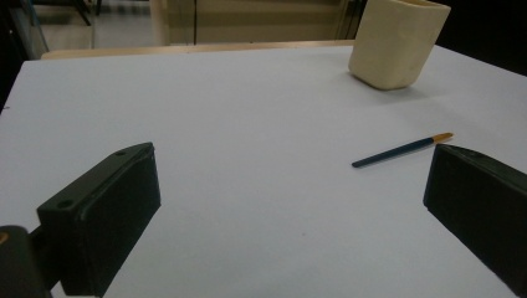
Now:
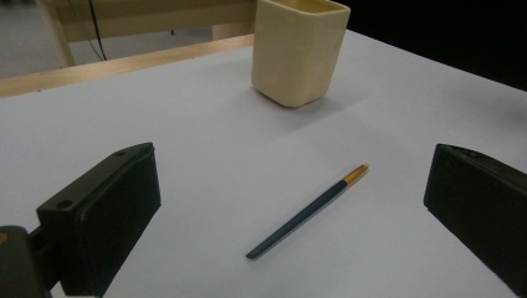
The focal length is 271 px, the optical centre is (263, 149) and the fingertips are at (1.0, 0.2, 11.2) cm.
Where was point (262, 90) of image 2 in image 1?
[358, 73]
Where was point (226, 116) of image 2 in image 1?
[327, 87]
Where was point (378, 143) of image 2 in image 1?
[461, 124]
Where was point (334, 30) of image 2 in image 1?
[434, 23]
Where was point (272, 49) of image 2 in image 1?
[375, 36]
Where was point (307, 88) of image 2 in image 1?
[400, 73]
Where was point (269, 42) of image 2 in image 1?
[372, 31]
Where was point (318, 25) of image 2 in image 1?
[422, 15]
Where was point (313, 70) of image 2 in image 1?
[409, 56]
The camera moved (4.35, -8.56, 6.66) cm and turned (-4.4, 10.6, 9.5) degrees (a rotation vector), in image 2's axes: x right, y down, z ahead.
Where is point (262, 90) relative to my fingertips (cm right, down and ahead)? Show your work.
Match in image 1: (358, 73)
Lens distortion: small
Corrected for the turn = (358, 73) rotated by (4.4, -10.6, -9.5) degrees = (291, 43)
Shift in y = 43 - 90 = -47 px
Pixels from centre = 43 - 149 = -106 px
Depth = (focal length * move down - pixels from centre * move ahead) / shift = (271 * (-8.56) - (-106) * 6.66) / (-47) = (-2319.76 - (-705.96)) / (-47) = -1613.8 / (-47) = 34.3 cm
Right of the camera = (x - centre x) * depth / focal length = (262 - 263) * 34.3 / 271 = -0.1 cm
Down from the camera = (y - centre y) * depth / focal length = (90 - 149) * 34.3 / 271 = -7.5 cm
Offset = (right, down, depth) - fingertips = (-0.1, -7.5, 34.3) - (1.0, 0.2, 11.2) = (-1.1, -7.7, 23.1) cm
Between the fingers? no
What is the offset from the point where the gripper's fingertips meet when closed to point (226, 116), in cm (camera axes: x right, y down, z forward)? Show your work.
Match in image 1: (327, 87)
Lens distortion: small
Corrected for the turn = (327, 87) rotated by (4.4, -10.6, -9.5) degrees = (264, 61)
Shift in y = 61 - 116 = -55 px
Pixels from centre = 61 - 149 = -88 px
Depth = (focal length * move down - pixels from centre * move ahead) / shift = (271 * (-8.56) - (-88) * 6.66) / (-55) = (-2319.76 - (-586.08)) / (-55) = -1733.68 / (-55) = 31.5 cm
Right of the camera = (x - centre x) * depth / focal length = (226 - 263) * 31.5 / 271 = -4.3 cm
Down from the camera = (y - centre y) * depth / focal length = (116 - 149) * 31.5 / 271 = -3.8 cm
Offset = (right, down, depth) - fingertips = (-4.3, -3.8, 31.5) - (1.0, 0.2, 11.2) = (-5.3, -4.0, 20.3) cm
Between the fingers? no
